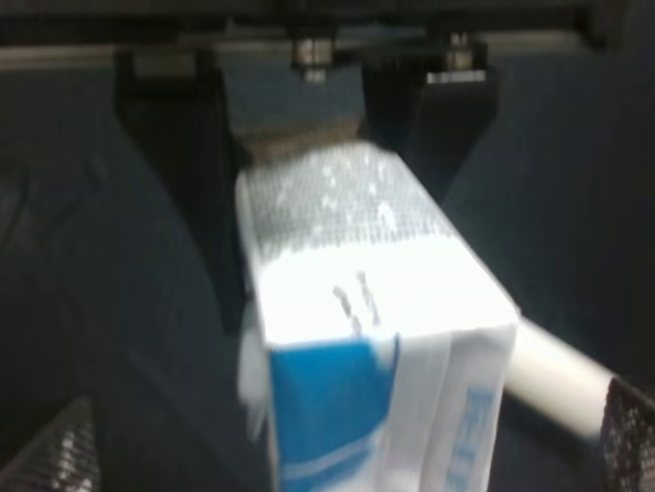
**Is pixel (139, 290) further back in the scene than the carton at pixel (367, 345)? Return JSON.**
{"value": true}

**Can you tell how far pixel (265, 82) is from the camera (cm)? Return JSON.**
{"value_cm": 50.8}

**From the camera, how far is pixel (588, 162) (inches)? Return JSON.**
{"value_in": 21.0}

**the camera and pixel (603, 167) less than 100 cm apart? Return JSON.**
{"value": true}

